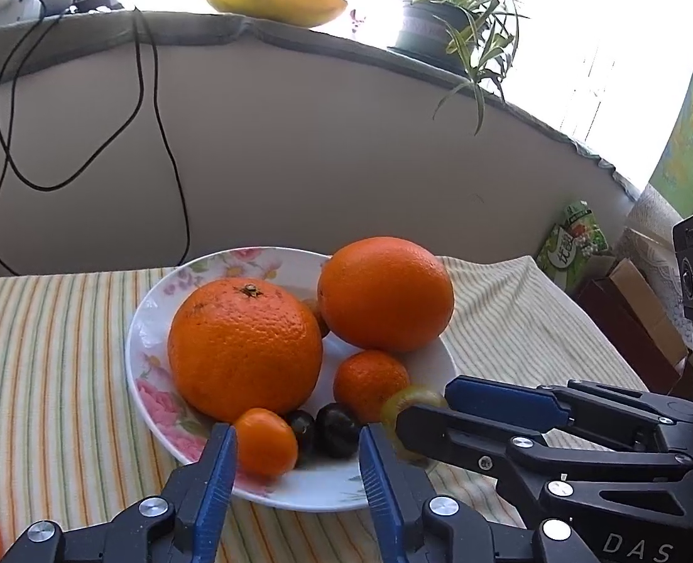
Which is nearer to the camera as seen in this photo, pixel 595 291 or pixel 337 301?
pixel 337 301

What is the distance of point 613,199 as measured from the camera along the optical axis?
0.845 metres

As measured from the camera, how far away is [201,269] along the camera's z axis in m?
0.223

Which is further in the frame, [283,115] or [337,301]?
[283,115]

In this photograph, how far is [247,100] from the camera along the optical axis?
0.389 m

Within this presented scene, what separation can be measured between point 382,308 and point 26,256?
43.0cm

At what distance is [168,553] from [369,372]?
0.135 meters

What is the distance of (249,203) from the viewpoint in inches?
18.54

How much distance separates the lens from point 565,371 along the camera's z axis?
0.309 m

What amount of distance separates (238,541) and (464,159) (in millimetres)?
590

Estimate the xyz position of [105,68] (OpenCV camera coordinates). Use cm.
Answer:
(-22.7, -22.6, 28.8)

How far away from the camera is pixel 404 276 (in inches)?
7.59

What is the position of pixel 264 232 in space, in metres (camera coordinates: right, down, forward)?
(-0.108, -0.066, 0.507)

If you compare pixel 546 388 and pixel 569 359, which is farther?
pixel 569 359

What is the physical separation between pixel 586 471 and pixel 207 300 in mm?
157

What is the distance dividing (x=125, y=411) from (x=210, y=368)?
6.5 centimetres

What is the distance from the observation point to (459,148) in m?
0.561

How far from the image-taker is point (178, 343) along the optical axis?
0.151m

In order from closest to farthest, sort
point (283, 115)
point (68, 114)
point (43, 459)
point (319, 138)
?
1. point (43, 459)
2. point (68, 114)
3. point (283, 115)
4. point (319, 138)

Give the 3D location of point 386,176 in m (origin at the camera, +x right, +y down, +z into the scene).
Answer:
(0.059, -0.150, 0.537)

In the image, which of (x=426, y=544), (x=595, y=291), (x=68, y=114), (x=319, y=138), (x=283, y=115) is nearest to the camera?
(x=426, y=544)

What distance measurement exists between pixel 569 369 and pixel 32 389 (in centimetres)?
41.5

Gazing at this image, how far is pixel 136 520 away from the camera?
0.199 feet
